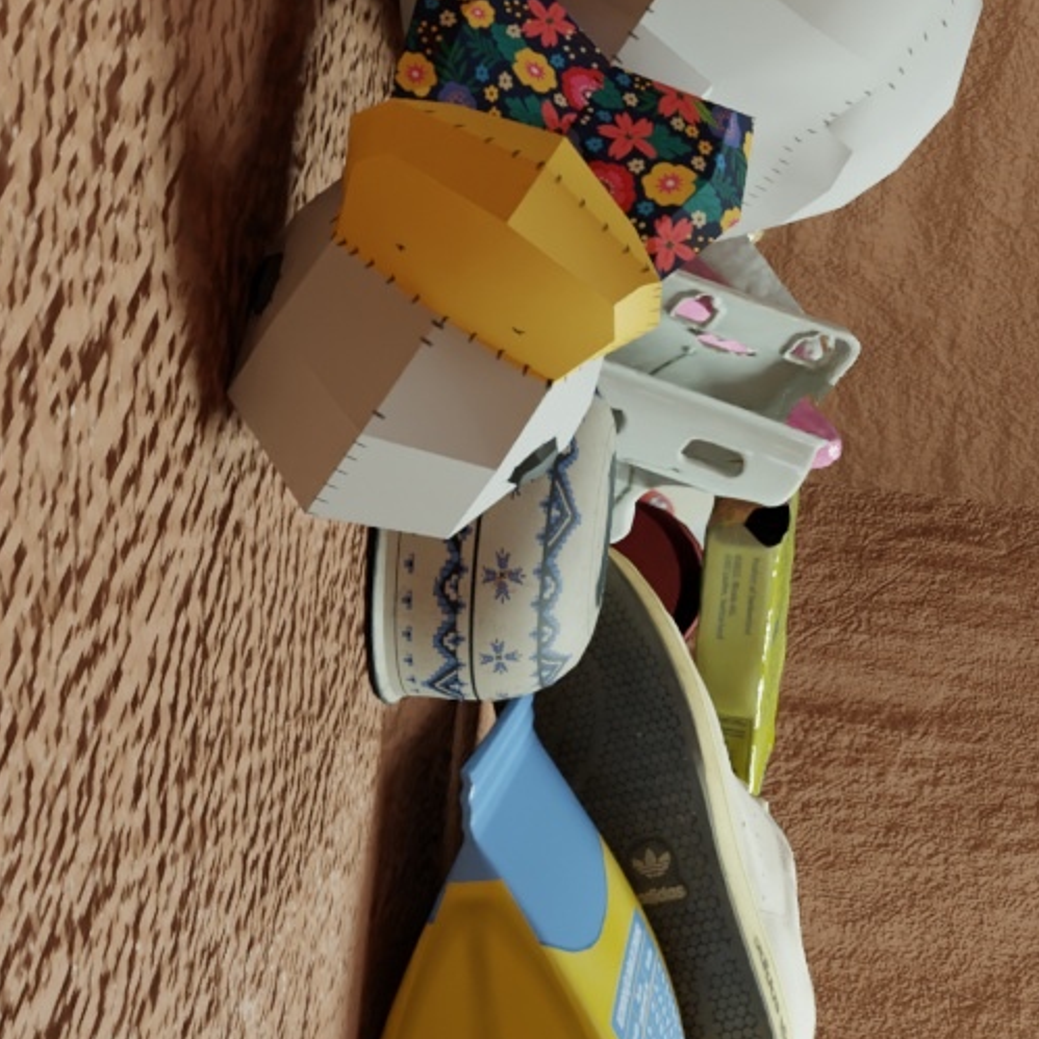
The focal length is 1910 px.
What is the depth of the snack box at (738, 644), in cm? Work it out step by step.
Endpoints: (795, 495), (759, 792)
True size ≈ 14.2 cm
Size in pixels = √((795 − 759)² + (792 − 495)²) = 299 px
Distance from the camera = focal length × true size / size in pixels = 1910 × 14.2 / 299 = 90.7 cm
